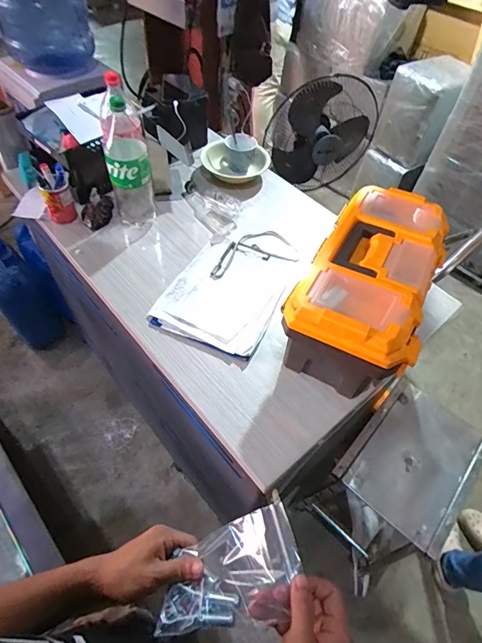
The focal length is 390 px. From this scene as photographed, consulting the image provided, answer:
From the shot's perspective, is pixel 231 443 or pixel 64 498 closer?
pixel 231 443

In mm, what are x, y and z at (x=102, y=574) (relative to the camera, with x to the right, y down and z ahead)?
(-160, 293, 449)

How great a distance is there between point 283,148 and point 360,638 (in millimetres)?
1706

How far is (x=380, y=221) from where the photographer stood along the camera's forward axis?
0.777m

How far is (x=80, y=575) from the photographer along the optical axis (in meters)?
0.446

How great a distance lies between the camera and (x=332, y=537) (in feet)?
4.575

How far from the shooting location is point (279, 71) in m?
2.437

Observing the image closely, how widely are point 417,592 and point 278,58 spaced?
2.691 m

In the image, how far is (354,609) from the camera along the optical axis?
1.318 m

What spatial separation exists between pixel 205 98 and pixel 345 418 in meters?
1.072

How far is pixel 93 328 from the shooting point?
1784mm

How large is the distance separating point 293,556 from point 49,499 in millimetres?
1435

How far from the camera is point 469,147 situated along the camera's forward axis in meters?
1.973

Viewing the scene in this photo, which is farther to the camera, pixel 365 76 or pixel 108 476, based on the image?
pixel 365 76

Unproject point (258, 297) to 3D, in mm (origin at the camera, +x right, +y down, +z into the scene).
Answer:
(40, -56, 906)

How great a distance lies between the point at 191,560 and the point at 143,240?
0.795 m

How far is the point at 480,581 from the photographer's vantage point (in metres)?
1.132

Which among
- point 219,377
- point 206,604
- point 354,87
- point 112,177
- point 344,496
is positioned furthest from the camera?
point 344,496

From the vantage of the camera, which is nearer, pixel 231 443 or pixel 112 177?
pixel 231 443

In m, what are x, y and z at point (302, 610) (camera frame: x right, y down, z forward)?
(0.060, 0.286, 0.384)

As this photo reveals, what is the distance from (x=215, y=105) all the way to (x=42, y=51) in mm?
625

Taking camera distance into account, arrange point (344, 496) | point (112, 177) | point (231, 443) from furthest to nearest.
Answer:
point (344, 496) → point (112, 177) → point (231, 443)

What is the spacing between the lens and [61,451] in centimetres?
161.0
